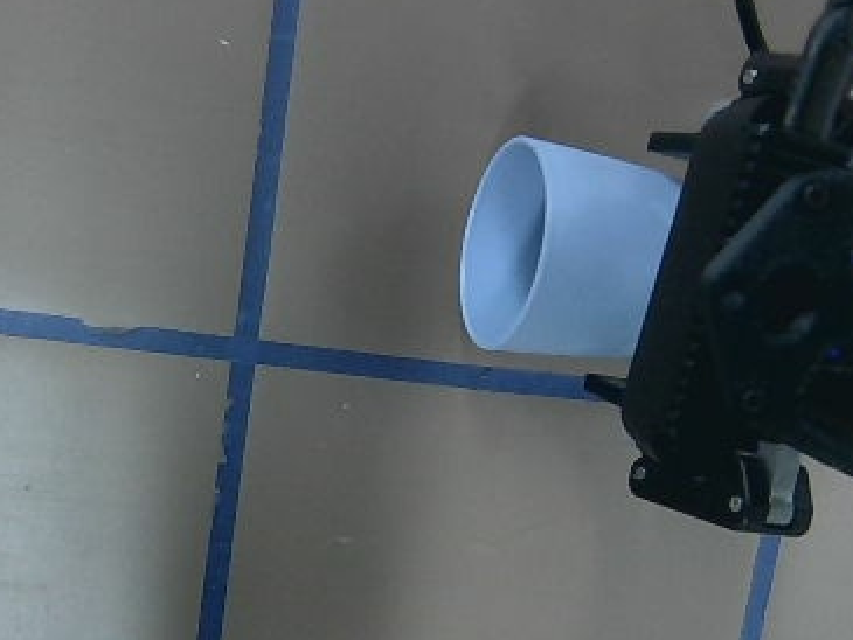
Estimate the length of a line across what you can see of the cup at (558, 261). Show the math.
Physical size ~ 7.2 cm
Edges: (534, 354), (587, 153)
Size in the image = sqrt((587 - 534)**2 + (354 - 153)**2) = 208 px
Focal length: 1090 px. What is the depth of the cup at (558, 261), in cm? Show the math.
Distance from the camera = focal length * physical size / size in the image = 1090 * 7.2 / 208 = 37.7 cm
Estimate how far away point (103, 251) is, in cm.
41.9
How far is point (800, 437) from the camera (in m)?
0.249
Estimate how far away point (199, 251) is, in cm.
42.4
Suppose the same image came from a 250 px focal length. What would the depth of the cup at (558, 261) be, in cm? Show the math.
Distance from the camera = focal length * physical size / size in the image = 250 * 7.2 / 208 = 8.7 cm
